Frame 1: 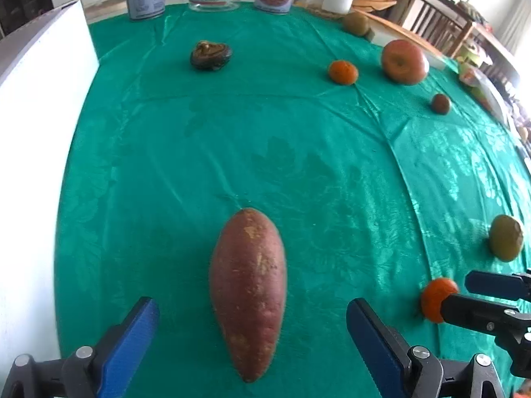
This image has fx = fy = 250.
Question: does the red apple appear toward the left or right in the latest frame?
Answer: right

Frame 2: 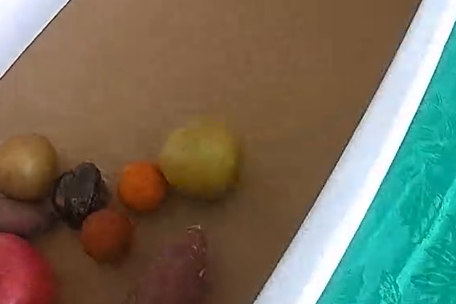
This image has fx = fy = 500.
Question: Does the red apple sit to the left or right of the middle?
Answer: left

